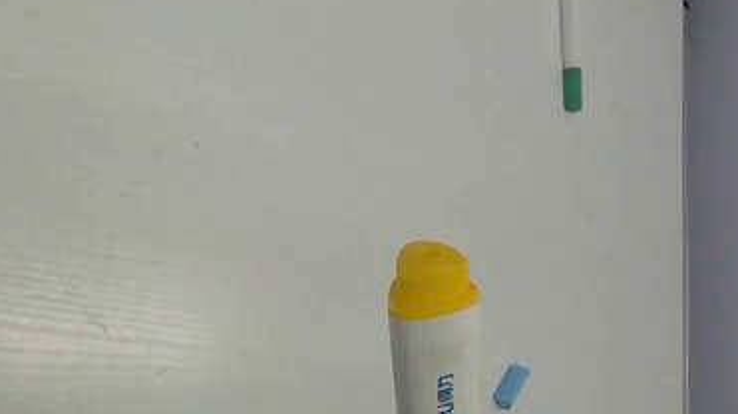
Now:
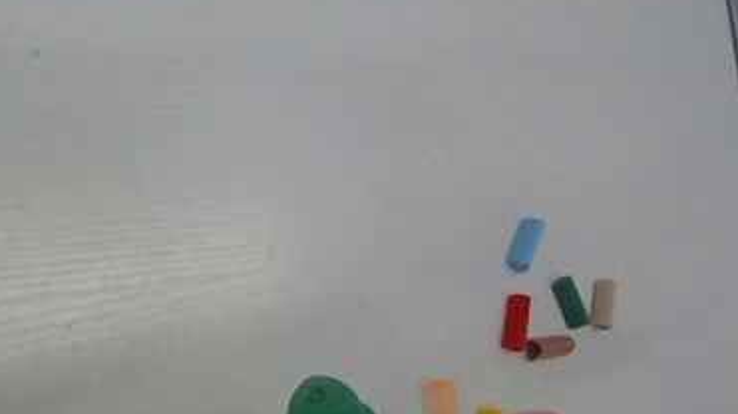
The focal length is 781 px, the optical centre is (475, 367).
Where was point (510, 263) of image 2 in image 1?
[495, 400]
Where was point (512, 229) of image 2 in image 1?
[502, 372]
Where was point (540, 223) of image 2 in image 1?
[525, 372]
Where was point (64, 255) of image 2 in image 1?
[174, 311]
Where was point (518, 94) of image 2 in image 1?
[526, 263]
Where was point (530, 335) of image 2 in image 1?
out of view
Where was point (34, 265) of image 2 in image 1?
[150, 314]
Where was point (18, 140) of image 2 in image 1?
[166, 210]
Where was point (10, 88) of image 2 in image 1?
[171, 168]
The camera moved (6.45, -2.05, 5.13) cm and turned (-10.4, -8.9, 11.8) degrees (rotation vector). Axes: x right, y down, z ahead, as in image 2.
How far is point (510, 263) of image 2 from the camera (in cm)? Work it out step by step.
In image 1: (495, 400)
Lens distortion: small
With the camera's turn undone = (495, 400) rotated by (10.4, 8.9, -11.8) degrees = (610, 240)
Shift in x = 610 - 510 = 100 px
Pixels from centre = 610 - 475 = 135 px
Depth = (focal length * move right - pixels from centre * move ahead) / shift = (781 * 6.45 - 135 * 5.13) / 100 = (5037.45 - 692.55) / 100 = 4344.9 / 100 = 43.4 cm
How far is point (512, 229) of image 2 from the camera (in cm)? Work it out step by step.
In image 1: (502, 372)
Lens distortion: small
With the camera's turn undone = (502, 372) rotated by (10.4, 8.9, -11.8) degrees = (612, 210)
Shift in x = 612 - 512 = 100 px
Pixels from centre = 612 - 475 = 137 px
Depth = (focal length * move right - pixels from centre * move ahead) / shift = (781 * 6.45 - 137 * 5.13) / 100 = (5037.45 - 702.81) / 100 = 4334.64 / 100 = 43.3 cm
